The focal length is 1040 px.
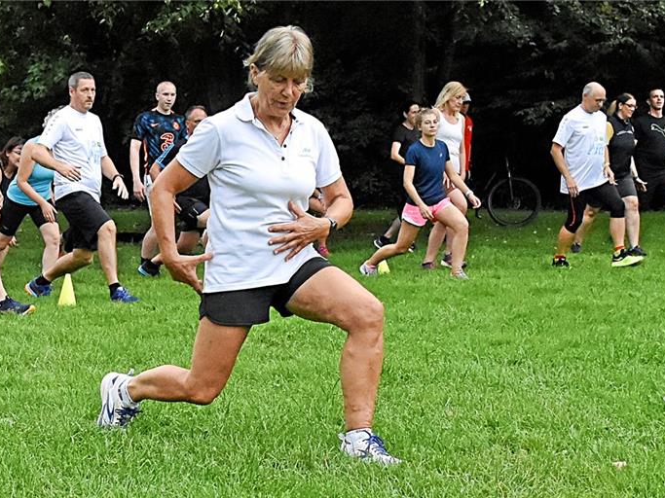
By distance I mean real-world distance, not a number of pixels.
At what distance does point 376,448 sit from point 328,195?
4.01 feet

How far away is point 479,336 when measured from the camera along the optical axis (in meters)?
7.52

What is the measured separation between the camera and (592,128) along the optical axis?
39.5ft

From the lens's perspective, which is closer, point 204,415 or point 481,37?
point 204,415

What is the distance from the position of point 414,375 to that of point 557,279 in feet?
15.4

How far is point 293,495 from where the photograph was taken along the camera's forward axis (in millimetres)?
4116

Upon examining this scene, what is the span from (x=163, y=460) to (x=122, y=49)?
14.9m

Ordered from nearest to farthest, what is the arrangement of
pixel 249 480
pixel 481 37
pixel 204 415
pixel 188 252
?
pixel 249 480
pixel 204 415
pixel 188 252
pixel 481 37

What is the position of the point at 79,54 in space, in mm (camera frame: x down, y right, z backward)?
(-3294, -4292, -17545)

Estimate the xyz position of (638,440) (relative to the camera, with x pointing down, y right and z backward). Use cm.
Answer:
(90, 143, -488)

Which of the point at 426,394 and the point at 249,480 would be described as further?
the point at 426,394

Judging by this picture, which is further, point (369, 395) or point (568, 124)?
point (568, 124)

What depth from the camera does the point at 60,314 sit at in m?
8.63

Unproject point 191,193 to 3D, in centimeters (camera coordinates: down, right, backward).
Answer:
(-61, -153, -1124)

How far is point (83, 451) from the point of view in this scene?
474 cm

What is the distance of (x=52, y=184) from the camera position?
1125cm

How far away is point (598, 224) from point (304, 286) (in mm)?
14207

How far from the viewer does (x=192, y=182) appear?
458 cm

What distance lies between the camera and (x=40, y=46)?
17116mm

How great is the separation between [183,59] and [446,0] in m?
4.55

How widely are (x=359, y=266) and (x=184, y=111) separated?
8681 mm

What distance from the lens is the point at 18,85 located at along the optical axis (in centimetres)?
1816

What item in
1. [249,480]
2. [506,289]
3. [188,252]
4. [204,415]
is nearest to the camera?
[249,480]
